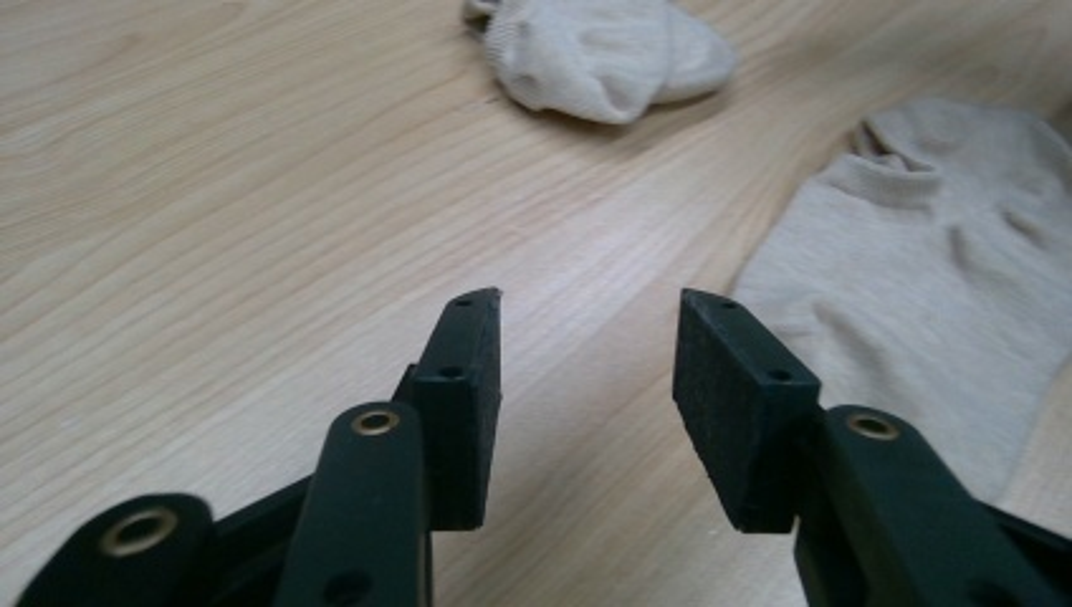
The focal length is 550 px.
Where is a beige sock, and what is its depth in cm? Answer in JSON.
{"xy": [600, 56], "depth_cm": 19.7}
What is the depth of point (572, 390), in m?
0.145
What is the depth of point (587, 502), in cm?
13.0
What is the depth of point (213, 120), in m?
0.193
